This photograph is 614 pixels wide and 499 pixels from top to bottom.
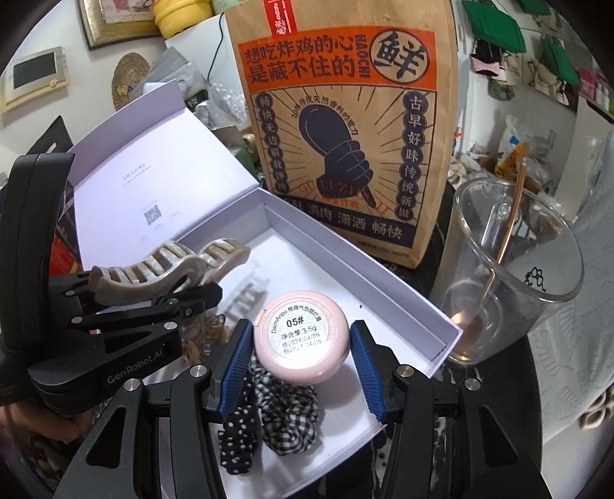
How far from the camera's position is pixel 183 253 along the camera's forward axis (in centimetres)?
14.0

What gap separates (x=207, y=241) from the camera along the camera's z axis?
22.6 cm

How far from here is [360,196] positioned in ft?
0.578

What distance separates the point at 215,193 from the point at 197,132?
4.53 inches

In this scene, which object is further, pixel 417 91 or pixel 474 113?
pixel 474 113

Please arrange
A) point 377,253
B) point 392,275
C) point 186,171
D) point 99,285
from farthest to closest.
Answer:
point 186,171 > point 377,253 > point 392,275 > point 99,285

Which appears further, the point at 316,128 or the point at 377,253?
the point at 377,253

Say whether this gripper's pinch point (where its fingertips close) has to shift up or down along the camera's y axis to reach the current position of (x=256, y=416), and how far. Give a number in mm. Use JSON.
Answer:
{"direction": "down", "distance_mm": 68}

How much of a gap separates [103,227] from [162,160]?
0.356ft

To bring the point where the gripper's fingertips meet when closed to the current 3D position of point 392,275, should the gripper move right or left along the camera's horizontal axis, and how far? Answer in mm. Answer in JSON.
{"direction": "right", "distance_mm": 54}

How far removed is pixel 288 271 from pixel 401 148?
0.482ft

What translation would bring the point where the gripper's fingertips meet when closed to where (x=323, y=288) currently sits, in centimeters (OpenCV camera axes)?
(1.7, -1.4, 7.6)

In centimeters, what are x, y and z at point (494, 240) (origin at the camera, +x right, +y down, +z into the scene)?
(12.7, -1.5, 11.8)

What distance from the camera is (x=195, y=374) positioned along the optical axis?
0.072 metres

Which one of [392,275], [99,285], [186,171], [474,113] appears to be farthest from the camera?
[474,113]

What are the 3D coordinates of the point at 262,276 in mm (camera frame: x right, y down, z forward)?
(-39, 14, 228)

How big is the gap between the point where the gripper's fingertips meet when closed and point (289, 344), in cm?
2.3

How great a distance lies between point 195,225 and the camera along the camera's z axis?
0.212 meters

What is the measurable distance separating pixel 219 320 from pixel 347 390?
0.368ft

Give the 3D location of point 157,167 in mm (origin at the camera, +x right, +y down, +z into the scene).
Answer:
(-177, -116, 232)

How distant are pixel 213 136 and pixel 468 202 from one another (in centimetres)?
28.0

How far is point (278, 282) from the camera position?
21.9 cm

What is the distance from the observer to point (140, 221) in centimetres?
20.7

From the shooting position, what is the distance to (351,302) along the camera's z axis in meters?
0.191

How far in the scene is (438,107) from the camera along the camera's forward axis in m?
0.097

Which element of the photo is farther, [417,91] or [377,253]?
[377,253]

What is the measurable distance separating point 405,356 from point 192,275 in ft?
0.528
